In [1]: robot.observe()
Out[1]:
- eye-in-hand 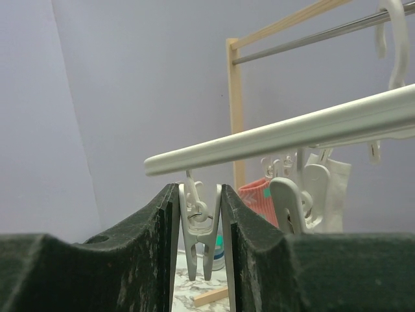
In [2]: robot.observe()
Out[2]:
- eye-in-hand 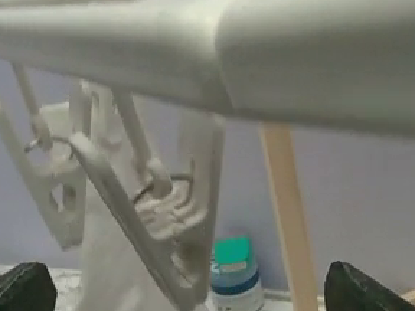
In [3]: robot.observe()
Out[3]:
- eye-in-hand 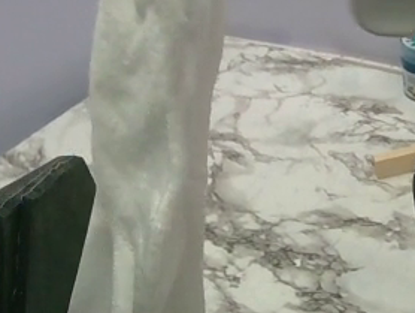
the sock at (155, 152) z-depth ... 18.2 cm
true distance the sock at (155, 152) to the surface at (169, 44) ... 3.3 cm
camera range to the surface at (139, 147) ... 18.3 cm
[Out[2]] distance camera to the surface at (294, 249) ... 52.8 cm
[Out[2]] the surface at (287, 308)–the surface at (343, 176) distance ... 18.6 cm
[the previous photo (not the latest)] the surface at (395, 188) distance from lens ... 57.7 cm
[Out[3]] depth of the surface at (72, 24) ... 89.1 cm
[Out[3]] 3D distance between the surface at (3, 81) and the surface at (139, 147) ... 71.7 cm
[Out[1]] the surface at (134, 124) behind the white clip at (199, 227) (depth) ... 64.2 cm
